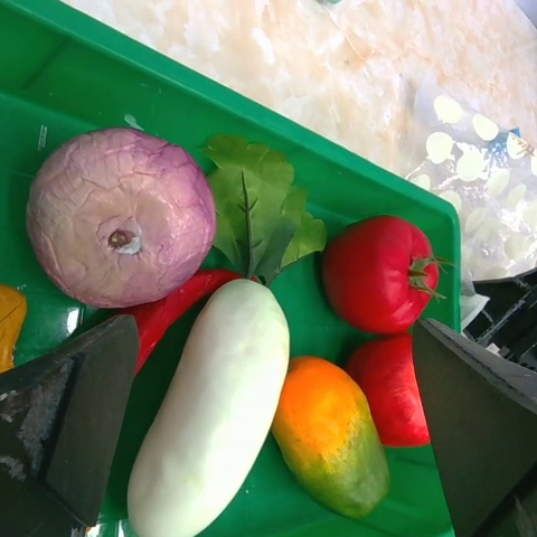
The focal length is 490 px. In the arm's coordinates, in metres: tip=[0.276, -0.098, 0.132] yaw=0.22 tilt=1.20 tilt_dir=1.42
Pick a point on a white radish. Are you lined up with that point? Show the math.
White radish: pixel (205, 436)
Where the gripper would land if lowered vertically: (104, 339)
Error right in the image: about 0.027 m
Error up in the image: about -0.042 m
Image right, in the arm's axes = (cos(yaw), sin(yaw)) = (cos(0.22), sin(0.22)) = (0.976, 0.218)
Image up, in the arm's axes = (-sin(yaw), cos(yaw)) = (-0.218, 0.976)
Move = error right * image right + error up * image up = 0.027 * (0.976, 0.218) + (-0.042) * (-0.218, 0.976) = (0.036, -0.035) m
Goal = tip + move = (0.276, -0.098) + (0.036, -0.035) = (0.312, -0.133) m
Distance to move = sqrt(0.036^2 + (-0.035)^2) = 0.050 m
Lined up (within 0.02 m)? 0.050 >= 0.02, so no
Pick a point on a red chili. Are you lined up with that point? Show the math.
Red chili: pixel (156, 313)
Where the gripper would land if lowered vertically: (104, 339)
Error right in the image: about 0.012 m
Error up in the image: about 0.012 m
Image right, in the arm's axes = (cos(yaw), sin(yaw)) = (cos(0.22), sin(0.22)) = (0.976, 0.218)
Image up, in the arm's axes = (-sin(yaw), cos(yaw)) = (-0.218, 0.976)
Move = error right * image right + error up * image up = 0.012 * (0.976, 0.218) + 0.012 * (-0.218, 0.976) = (0.009, 0.014) m
Goal = tip + move = (0.276, -0.098) + (0.009, 0.014) = (0.285, -0.084) m
Distance to move = sqrt(0.009^2 + 0.014^2) = 0.017 m
Lined up (within 0.02 m)? 0.017 < 0.02, so yes
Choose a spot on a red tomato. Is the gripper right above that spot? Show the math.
Red tomato: pixel (379, 263)
Where the gripper would land if lowered vertically: (104, 339)
Error right in the image: about 0.144 m
Error up in the image: about 0.050 m
Image right, in the arm's axes = (cos(yaw), sin(yaw)) = (cos(0.22), sin(0.22)) = (0.976, 0.218)
Image up, in the arm's axes = (-sin(yaw), cos(yaw)) = (-0.218, 0.976)
Move = error right * image right + error up * image up = 0.144 * (0.976, 0.218) + 0.050 * (-0.218, 0.976) = (0.130, 0.080) m
Goal = tip + move = (0.276, -0.098) + (0.130, 0.080) = (0.406, -0.018) m
Distance to move = sqrt(0.130^2 + 0.080^2) = 0.153 m
Lined up (within 0.02 m)? 0.153 >= 0.02, so no
